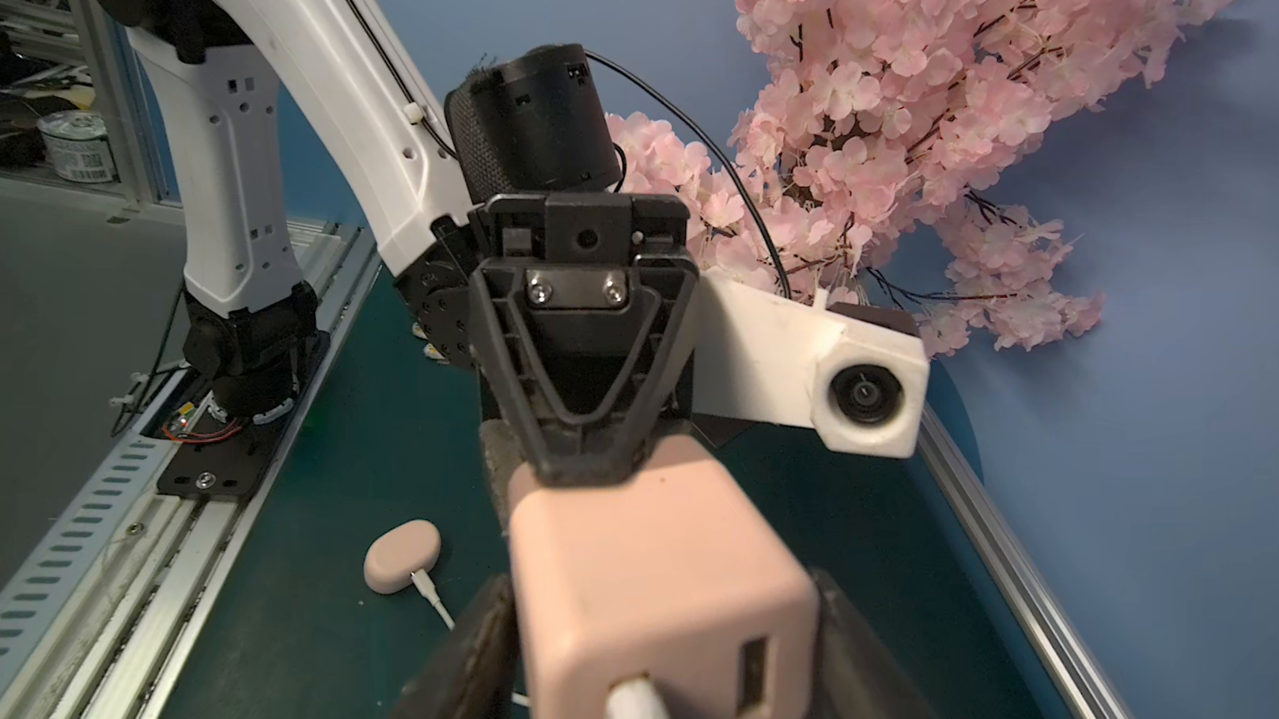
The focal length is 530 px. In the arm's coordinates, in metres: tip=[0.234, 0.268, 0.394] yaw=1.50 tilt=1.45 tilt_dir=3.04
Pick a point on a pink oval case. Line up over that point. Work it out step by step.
Pink oval case: pixel (402, 558)
Spot straight below the gripper: (649, 610)
Offset right in the picture: about -0.110 m
Offset up in the picture: about 0.211 m
Picture right, in the arm's axes = (cos(yaw), sin(yaw)) = (cos(1.50), sin(1.50)) = (0.071, 0.997)
Picture up, in the arm's axes = (-sin(yaw), cos(yaw)) = (-0.997, 0.071)
Move = offset right * picture right + offset up * picture up = -0.110 * (0.071, 0.997) + 0.211 * (-0.997, 0.071) = (-0.218, -0.095) m
Target = tip + move = (0.234, 0.268) + (-0.218, -0.095) = (0.016, 0.173) m
Distance to move = sqrt((-0.218)^2 + (-0.095)^2) = 0.238 m
Lined up before moving (within 0.02 m)? 0.238 >= 0.02, so no
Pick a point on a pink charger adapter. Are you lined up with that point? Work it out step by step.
Pink charger adapter: pixel (650, 585)
Spot straight below the gripper: (649, 610)
Offset right in the picture: about -0.006 m
Offset up in the picture: about -0.005 m, after correcting for the viewing angle (in raw pixels, the point is above the landing spot)
Picture right, in the arm's axes = (cos(yaw), sin(yaw)) = (cos(1.50), sin(1.50)) = (0.071, 0.997)
Picture up, in the arm's axes = (-sin(yaw), cos(yaw)) = (-0.997, 0.071)
Move = offset right * picture right + offset up * picture up = -0.006 * (0.071, 0.997) + (-0.005) * (-0.997, 0.071) = (0.005, -0.006) m
Target = tip + move = (0.234, 0.268) + (0.005, -0.006) = (0.239, 0.262) m
Distance to move = sqrt(0.005^2 + (-0.006)^2) = 0.008 m
Lined up (within 0.02 m)? 0.008 < 0.02, so yes
